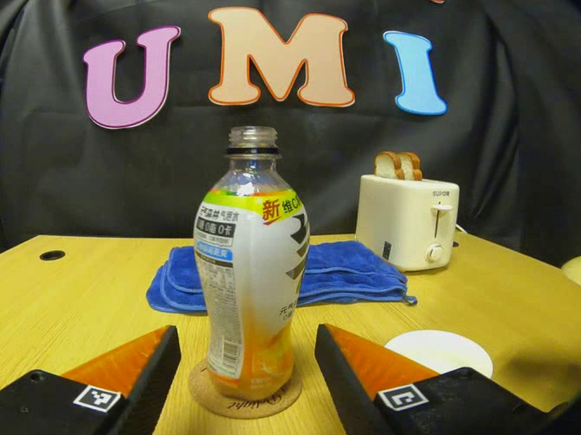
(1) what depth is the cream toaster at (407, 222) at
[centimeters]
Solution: Approximately 40.5 centimeters.
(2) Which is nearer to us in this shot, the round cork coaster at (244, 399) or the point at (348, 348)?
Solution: The point at (348, 348).
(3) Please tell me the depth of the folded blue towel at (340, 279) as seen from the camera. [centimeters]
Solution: Approximately 34.1 centimeters.
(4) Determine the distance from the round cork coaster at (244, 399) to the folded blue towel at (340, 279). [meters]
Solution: Approximately 0.217 meters.
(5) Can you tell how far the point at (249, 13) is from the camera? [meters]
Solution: Approximately 0.505 meters.
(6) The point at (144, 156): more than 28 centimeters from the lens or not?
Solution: Yep.
